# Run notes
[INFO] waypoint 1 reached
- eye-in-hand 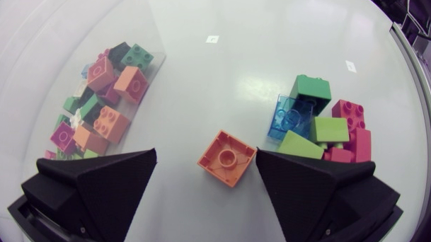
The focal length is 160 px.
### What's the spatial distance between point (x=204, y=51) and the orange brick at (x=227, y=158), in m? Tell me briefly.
About 0.140 m apart.

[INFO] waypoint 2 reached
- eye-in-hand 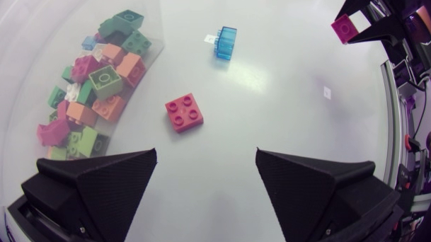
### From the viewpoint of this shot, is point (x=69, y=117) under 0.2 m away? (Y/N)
Y

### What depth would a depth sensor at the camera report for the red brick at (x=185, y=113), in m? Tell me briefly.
Roughly 0.161 m from the viewpoint.

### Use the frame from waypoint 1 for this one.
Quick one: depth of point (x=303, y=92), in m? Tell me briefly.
That's 0.111 m.

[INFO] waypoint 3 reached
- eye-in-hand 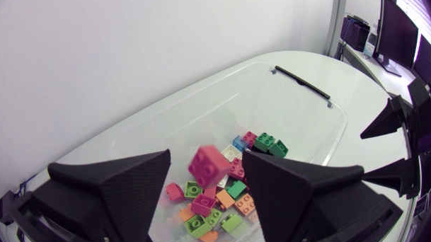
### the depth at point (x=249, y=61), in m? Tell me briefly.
Close to 0.613 m.

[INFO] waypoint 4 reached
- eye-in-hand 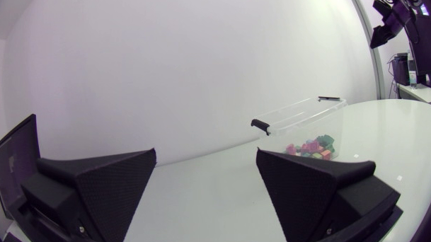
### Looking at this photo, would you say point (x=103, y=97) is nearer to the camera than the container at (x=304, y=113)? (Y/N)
N

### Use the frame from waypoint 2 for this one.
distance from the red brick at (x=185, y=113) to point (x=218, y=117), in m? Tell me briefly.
It comes to 0.040 m.

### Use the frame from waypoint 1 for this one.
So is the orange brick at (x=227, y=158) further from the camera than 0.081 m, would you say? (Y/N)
Y

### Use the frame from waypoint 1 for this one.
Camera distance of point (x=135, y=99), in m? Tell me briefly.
It's about 0.159 m away.

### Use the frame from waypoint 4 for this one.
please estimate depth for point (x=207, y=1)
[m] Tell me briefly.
Roughly 0.631 m from the viewpoint.

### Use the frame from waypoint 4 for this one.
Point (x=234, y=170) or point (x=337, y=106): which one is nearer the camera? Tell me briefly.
Point (x=337, y=106) is closer.

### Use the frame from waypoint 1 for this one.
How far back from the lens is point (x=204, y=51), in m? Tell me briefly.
Approximately 0.189 m.

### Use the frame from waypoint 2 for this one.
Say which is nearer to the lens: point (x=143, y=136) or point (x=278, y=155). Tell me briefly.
Point (x=278, y=155) is nearer the lens.

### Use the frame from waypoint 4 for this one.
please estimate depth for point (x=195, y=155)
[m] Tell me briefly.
About 0.788 m.

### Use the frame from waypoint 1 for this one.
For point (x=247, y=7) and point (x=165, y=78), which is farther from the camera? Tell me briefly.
The more distant is point (x=247, y=7).

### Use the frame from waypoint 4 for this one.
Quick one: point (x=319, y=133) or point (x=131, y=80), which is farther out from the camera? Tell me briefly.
It's point (x=131, y=80).

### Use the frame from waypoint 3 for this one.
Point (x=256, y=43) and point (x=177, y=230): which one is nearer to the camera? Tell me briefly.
Point (x=177, y=230) is nearer.

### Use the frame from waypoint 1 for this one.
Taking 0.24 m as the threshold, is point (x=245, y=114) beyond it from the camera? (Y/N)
N

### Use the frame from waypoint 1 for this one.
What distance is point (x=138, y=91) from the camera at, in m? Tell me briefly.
0.160 m or so.

